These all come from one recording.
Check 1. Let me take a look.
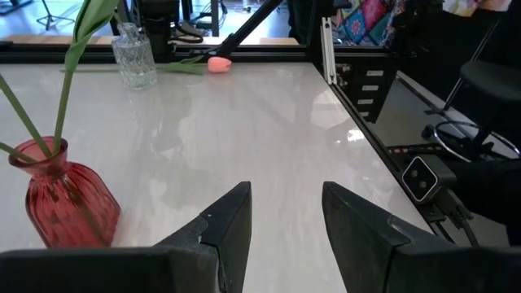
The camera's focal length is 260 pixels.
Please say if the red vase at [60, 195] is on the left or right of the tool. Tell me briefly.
Confirmed: left.
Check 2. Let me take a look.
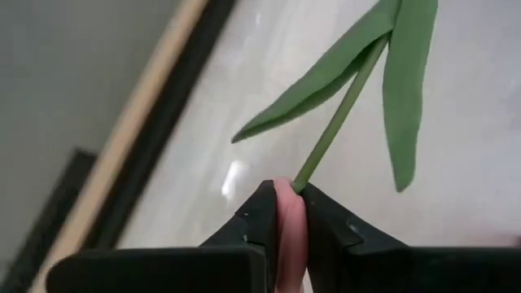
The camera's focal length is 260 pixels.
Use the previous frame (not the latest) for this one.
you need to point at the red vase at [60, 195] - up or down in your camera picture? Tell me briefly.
The gripper should go down.
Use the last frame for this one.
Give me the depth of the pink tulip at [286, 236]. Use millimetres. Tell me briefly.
Looks like 85mm.
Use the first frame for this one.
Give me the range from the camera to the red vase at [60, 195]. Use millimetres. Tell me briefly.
Its depth is about 217mm.
